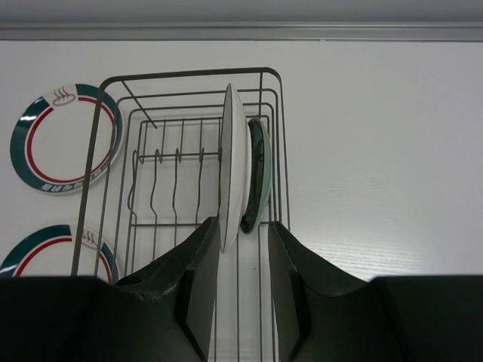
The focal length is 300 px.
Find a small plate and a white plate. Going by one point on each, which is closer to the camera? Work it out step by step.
Small plate: at (49, 142), depth ≈ 50.8 cm
White plate: at (235, 135), depth ≈ 29.0 cm
Depths: 29.0 < 50.8
Answer: white plate
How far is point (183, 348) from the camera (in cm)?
7.0
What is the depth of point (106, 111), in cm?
51.2
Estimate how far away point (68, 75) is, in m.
0.55
